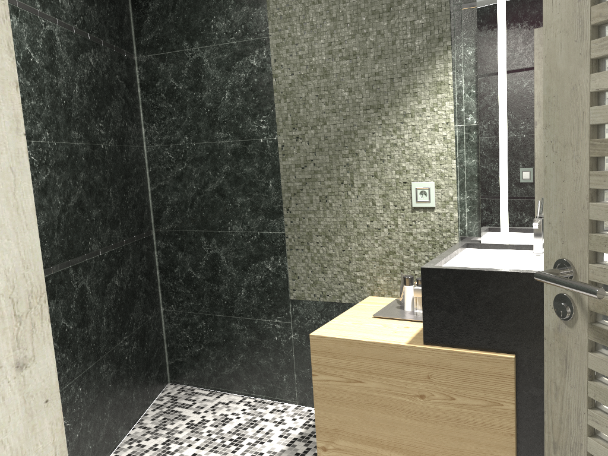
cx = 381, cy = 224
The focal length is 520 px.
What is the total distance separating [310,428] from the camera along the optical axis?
291 centimetres

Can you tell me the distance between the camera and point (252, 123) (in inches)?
120

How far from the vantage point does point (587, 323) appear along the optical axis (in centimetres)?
113

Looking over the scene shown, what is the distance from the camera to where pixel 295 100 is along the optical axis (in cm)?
290

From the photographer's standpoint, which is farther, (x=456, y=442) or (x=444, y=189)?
(x=444, y=189)

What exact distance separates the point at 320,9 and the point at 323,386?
1.92 m

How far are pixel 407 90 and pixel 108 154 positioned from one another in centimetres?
169

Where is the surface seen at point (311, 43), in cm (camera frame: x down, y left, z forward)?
(-98, 38, 281)

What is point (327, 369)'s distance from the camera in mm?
2292

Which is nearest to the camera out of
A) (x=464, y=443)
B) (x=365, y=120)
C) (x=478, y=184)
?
(x=464, y=443)

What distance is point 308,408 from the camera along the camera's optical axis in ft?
10.3

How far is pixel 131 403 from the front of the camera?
3004 mm

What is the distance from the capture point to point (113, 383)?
2802 millimetres

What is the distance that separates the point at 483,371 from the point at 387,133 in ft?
4.29

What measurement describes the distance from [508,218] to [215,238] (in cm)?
183

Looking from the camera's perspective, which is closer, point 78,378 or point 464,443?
point 464,443

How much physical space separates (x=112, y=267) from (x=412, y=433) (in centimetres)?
186

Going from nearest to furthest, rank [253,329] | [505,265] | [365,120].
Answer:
1. [505,265]
2. [365,120]
3. [253,329]

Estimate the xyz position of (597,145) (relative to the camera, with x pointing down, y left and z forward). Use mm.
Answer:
(-160, -439, 1057)

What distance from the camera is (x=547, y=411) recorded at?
128 centimetres

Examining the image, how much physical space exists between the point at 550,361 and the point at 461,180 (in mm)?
1450

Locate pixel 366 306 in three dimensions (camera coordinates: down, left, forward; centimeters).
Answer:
(43, 8, 270)

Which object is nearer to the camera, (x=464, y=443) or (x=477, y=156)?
(x=464, y=443)
